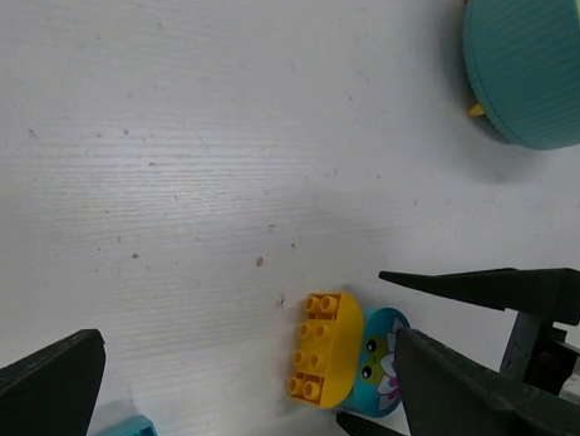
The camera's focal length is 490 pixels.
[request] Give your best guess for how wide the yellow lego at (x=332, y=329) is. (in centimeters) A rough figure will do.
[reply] 4cm
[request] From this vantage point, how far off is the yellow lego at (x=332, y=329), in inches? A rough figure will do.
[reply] 11in
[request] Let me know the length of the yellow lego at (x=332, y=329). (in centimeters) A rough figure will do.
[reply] 6cm
